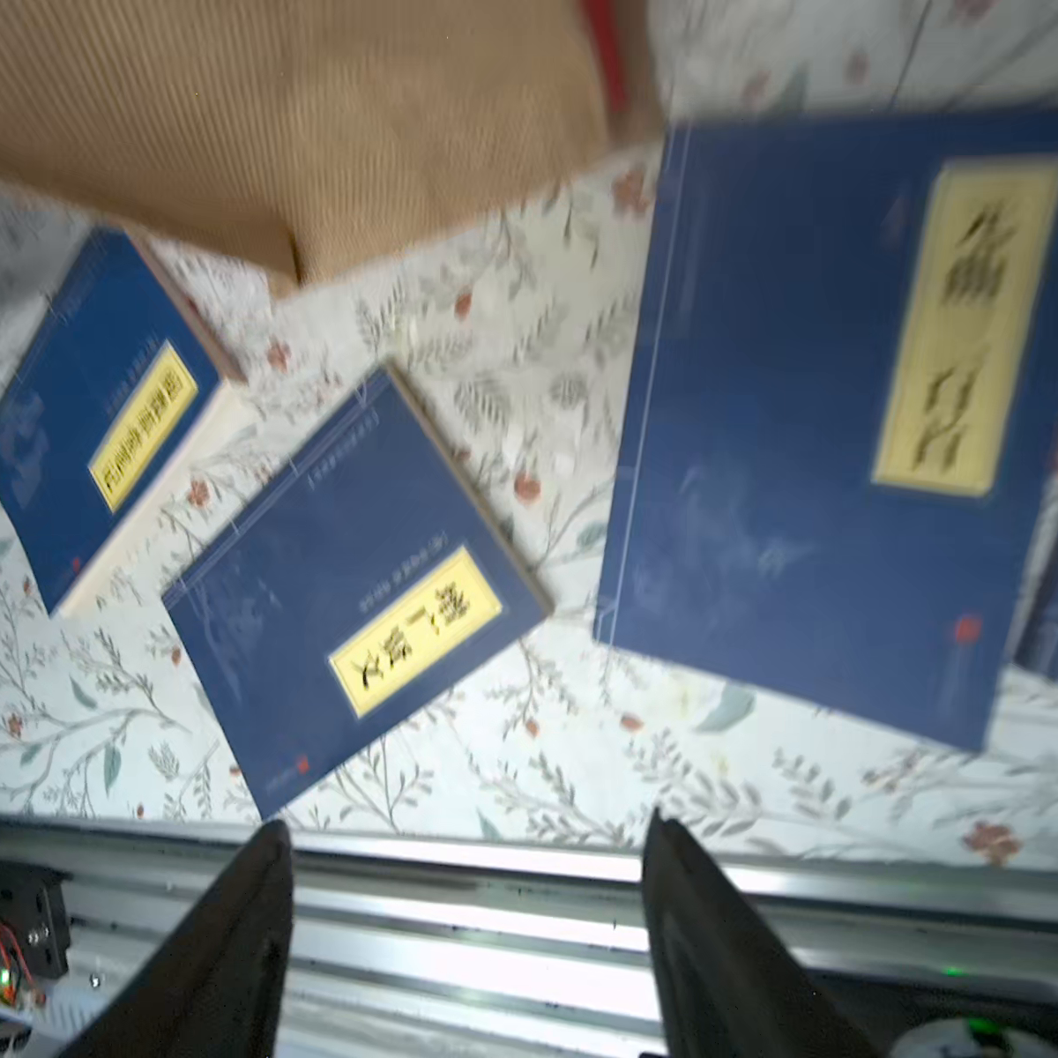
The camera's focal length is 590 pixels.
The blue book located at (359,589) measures 0.13 m across.
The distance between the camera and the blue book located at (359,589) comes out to 0.29 m.
